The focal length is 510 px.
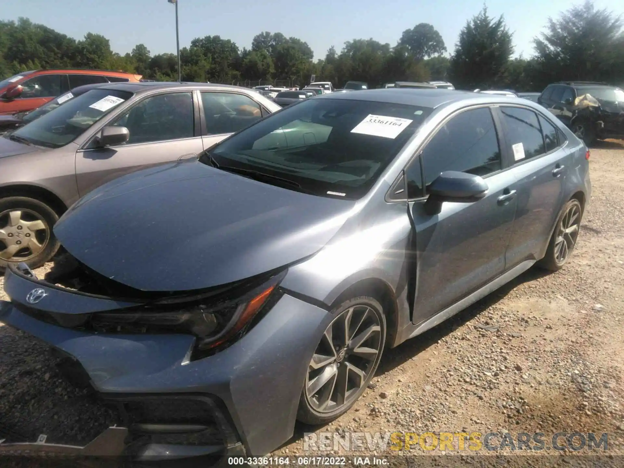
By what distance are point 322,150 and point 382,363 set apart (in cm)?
140

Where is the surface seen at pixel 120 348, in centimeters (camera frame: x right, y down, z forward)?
(-74, 44, 196)

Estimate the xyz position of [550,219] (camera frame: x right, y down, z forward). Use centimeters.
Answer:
(197, -12, 419)

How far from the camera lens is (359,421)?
268 centimetres

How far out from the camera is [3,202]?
400cm

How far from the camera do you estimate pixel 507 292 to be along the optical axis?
4.41m

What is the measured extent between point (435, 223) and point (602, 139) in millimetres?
15743

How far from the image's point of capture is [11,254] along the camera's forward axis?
4.07 m

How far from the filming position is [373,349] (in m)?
2.72

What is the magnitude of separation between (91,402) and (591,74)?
1592 inches

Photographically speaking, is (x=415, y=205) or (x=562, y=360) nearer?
(x=415, y=205)

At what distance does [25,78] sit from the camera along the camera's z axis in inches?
376

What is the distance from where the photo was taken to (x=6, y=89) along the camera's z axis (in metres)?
9.28

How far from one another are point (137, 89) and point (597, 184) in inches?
315

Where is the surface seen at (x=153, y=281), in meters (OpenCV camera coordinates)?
(-0.66, 0.20, 2.09)

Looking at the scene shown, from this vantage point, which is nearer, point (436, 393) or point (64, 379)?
point (64, 379)

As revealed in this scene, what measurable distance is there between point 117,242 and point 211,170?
0.98 m

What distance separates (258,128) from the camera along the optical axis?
3.73 m

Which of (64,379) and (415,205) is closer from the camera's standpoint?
(64,379)

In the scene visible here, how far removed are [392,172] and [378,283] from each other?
64cm

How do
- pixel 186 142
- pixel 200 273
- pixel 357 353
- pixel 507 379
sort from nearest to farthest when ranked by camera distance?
pixel 200 273 < pixel 357 353 < pixel 507 379 < pixel 186 142

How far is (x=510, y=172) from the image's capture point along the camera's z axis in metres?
3.58

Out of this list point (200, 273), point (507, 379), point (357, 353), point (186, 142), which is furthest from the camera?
point (186, 142)
